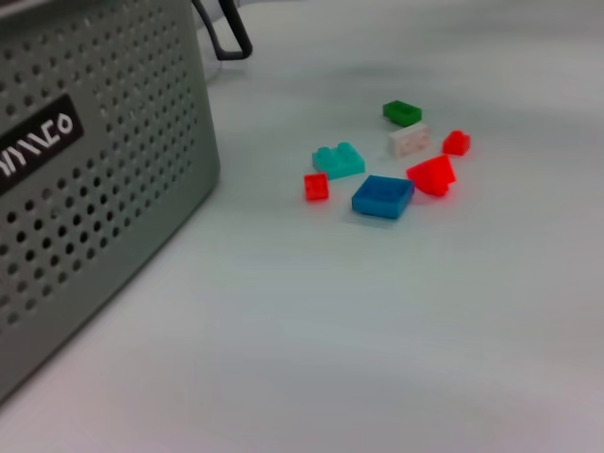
Were the photo printed and hung upside down on a wall, which of the green block located at (403, 113) or the small red block located at (315, 183) would be seen nearer the floor? -> the green block
An arrow in the image starts at the small red block located at (315, 183) and ends at the small white block located at (410, 141). Ignoring vertical movement, which way does it point, right or left? -> right
Turn the image a quarter turn anticlockwise: which of the green block located at (403, 113) or the small red block located at (315, 183) is then nearer the right-hand edge? -> the small red block
